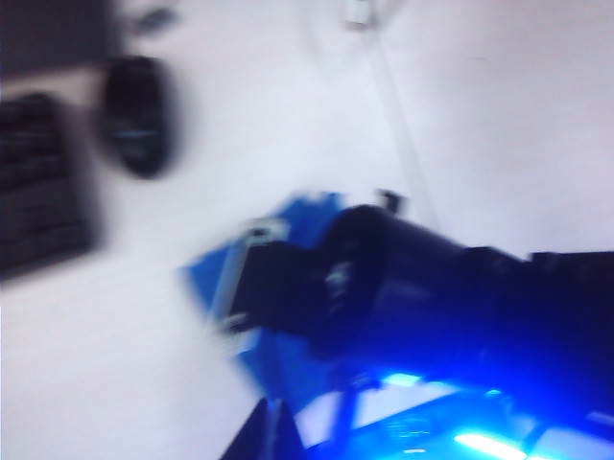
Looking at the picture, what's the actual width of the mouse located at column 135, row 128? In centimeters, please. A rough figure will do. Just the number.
6
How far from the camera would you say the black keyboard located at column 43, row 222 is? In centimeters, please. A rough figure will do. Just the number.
34
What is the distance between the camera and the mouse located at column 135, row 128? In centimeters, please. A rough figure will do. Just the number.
36
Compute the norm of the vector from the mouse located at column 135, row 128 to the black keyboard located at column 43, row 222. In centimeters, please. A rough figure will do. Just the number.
10
